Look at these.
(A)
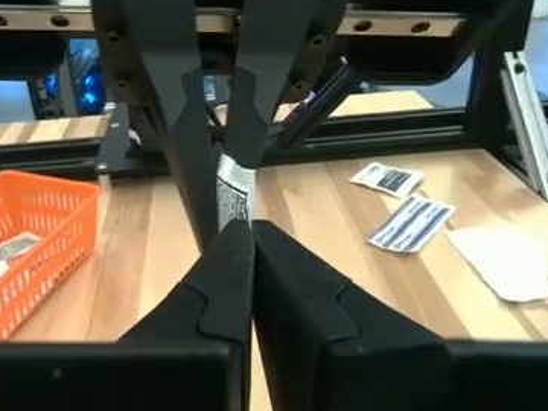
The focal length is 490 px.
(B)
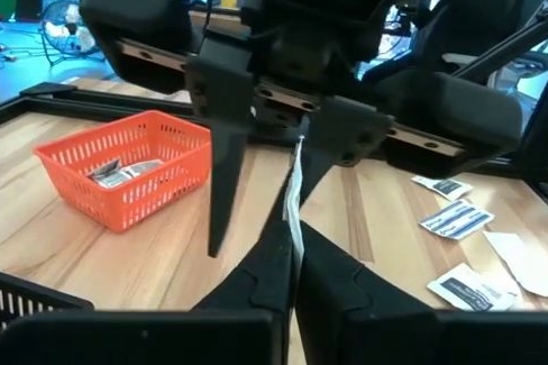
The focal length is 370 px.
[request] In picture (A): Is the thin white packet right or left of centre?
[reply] right
